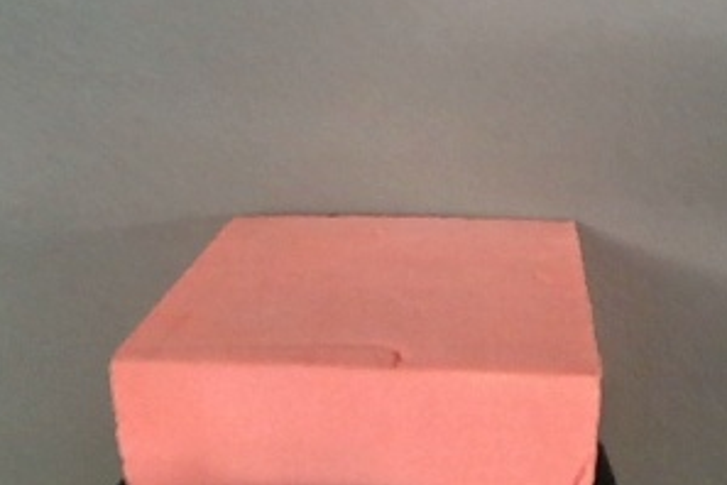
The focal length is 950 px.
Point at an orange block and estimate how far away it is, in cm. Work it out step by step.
Location: (356, 400)
Opposite edges: (126, 473), (591, 473)
Size in pixels = 591 − 126 = 465 px
True size ≈ 5.9 cm
Depth = focal length × true size / size in pixels = 950 × 5.9 / 465 = 12.1 cm
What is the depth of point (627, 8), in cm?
15.6
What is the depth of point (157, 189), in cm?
17.2
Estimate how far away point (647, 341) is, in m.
0.171
